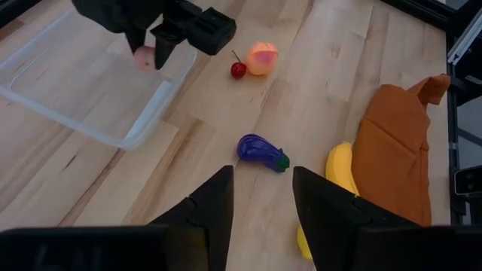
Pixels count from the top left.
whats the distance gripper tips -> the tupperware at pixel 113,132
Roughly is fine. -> 11 inches
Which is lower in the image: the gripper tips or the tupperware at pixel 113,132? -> the gripper tips
